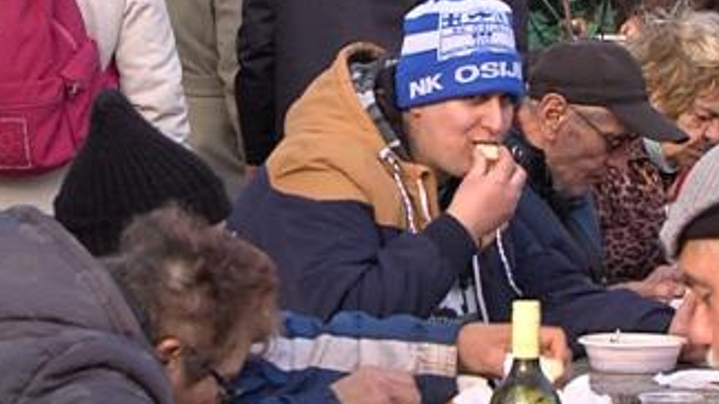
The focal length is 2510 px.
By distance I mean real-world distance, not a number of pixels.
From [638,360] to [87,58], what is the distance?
1.92m

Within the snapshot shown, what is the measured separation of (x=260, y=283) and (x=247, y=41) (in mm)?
3215

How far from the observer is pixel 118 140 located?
14.9 feet

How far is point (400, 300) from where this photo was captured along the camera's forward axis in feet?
17.0

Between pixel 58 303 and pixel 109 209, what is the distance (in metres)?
0.87

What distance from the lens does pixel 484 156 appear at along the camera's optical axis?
17.6 feet

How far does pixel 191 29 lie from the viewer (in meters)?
7.53

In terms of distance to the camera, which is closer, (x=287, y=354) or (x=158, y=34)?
(x=287, y=354)

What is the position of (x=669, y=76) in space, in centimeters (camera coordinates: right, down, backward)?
(87, -35, -702)

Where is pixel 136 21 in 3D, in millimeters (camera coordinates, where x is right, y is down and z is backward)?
(-598, -485, -6743)

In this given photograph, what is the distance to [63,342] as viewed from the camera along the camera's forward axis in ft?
11.7

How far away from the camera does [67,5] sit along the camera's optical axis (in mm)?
6613

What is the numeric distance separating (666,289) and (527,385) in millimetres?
2900

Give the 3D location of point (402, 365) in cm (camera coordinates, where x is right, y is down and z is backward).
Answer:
(9, 33, -501)

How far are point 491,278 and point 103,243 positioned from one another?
153 centimetres

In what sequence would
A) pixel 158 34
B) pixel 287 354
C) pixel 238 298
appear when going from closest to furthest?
1. pixel 238 298
2. pixel 287 354
3. pixel 158 34

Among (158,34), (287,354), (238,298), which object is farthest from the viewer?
(158,34)

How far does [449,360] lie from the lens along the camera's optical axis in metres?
5.04

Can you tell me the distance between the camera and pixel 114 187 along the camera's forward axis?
4.49 m

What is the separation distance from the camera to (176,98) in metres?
6.80

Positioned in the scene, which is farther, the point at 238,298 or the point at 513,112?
the point at 513,112

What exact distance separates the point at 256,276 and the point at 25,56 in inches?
108

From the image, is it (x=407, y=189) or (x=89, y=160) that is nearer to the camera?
(x=89, y=160)
